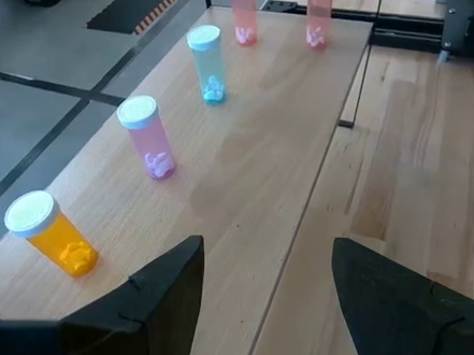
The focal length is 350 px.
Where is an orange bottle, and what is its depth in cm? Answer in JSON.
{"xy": [37, 221], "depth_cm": 17.9}
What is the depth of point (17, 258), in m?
0.24
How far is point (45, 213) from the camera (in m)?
0.18
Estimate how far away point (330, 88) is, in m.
0.31
